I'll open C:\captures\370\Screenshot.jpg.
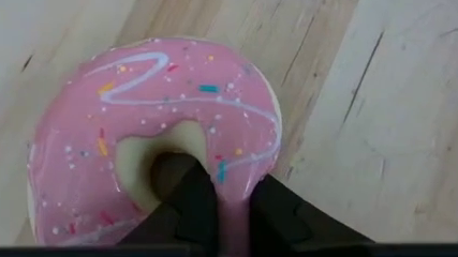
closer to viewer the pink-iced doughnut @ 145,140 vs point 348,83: The pink-iced doughnut @ 145,140
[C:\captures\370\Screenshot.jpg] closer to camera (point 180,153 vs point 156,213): Point 156,213
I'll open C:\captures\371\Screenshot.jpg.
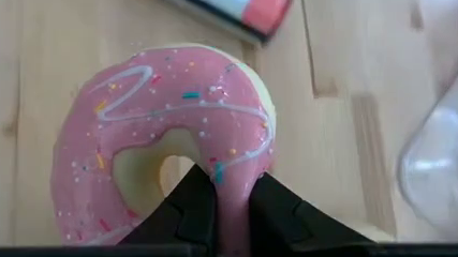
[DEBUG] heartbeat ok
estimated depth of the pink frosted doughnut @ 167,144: 0.091 m
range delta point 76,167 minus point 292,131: -0.127 m
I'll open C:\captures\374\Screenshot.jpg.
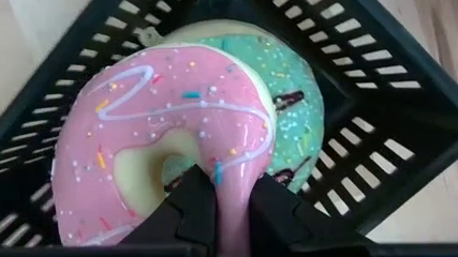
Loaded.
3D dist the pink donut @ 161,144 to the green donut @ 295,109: 0.052 m
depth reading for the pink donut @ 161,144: 0.094 m
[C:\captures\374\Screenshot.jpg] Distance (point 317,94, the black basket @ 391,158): 0.033 m
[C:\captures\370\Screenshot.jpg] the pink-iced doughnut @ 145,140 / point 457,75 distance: 0.104 m
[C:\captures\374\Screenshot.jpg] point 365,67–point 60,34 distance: 0.128 m
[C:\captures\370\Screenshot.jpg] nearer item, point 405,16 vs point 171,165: Point 171,165
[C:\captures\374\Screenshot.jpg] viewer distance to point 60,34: 0.151 m
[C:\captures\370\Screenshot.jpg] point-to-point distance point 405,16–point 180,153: 0.091 m
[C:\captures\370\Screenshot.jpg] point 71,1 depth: 0.121 m
